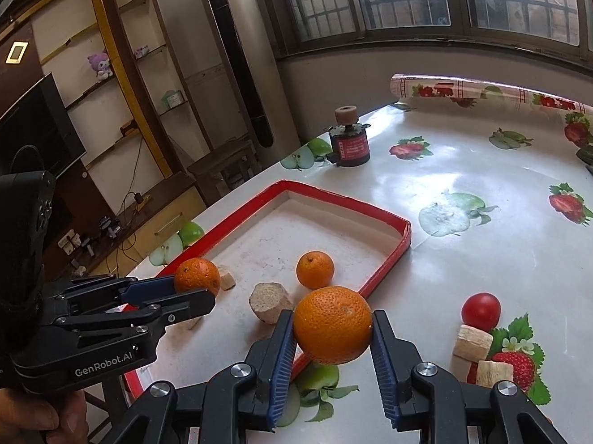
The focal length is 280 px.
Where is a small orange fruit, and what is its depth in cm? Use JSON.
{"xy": [332, 319], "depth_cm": 10.7}
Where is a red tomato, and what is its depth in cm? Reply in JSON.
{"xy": [481, 309], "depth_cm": 18.3}
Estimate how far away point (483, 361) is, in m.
0.157
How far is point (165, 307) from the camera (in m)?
0.149
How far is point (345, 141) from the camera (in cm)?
39.2
